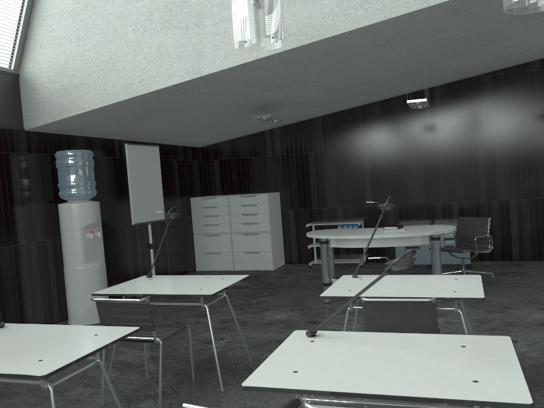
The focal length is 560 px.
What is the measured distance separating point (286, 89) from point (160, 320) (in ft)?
9.20

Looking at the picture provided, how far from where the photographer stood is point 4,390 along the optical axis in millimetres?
3859

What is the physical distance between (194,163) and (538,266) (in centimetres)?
526

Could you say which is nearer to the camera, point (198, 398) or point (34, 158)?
point (198, 398)

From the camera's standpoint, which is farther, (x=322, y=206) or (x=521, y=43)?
(x=322, y=206)

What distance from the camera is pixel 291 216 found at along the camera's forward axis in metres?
8.88

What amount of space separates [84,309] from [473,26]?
4.64m

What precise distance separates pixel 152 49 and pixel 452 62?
359 cm

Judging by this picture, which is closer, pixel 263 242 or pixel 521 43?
pixel 521 43

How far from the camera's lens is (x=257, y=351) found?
4440 millimetres

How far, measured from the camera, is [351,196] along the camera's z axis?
28.1 feet

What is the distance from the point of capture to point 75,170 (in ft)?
18.3

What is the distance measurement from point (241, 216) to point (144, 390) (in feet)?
16.1

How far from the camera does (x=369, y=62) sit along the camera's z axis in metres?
5.73

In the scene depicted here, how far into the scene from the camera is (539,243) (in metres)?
7.81

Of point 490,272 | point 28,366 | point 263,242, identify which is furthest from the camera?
point 263,242

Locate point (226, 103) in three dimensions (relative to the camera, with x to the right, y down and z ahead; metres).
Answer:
(-0.50, -1.12, 6.24)

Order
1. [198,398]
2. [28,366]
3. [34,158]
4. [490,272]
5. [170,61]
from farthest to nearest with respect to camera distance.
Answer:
[490,272] > [34,158] > [170,61] > [198,398] > [28,366]

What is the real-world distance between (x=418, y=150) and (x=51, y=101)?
5151 millimetres

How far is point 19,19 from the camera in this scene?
5.34m

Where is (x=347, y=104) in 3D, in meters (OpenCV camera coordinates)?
(1.09, -1.44, 8.07)

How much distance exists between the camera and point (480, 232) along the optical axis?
6842 millimetres

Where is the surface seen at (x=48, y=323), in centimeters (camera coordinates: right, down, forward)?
(-228, 121, 564)
